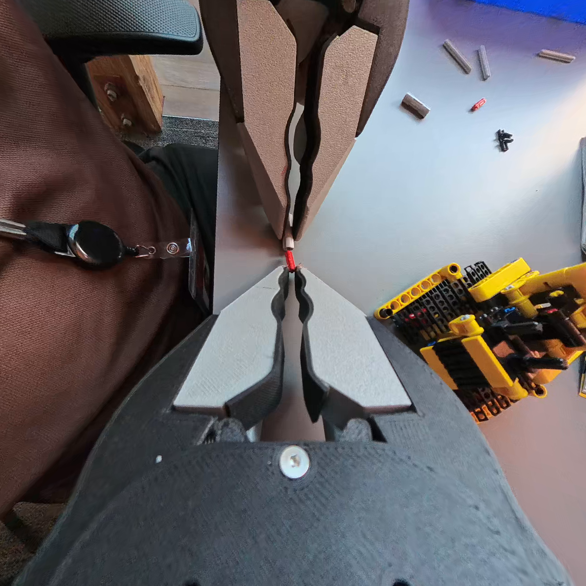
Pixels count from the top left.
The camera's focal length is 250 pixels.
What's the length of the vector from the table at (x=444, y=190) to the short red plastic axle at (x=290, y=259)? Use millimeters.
141 mm
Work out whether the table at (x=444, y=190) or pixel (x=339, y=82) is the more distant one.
the table at (x=444, y=190)
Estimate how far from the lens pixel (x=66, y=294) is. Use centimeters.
14.2 cm
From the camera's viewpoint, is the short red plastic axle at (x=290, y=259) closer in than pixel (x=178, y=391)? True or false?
false
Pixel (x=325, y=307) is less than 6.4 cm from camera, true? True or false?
false
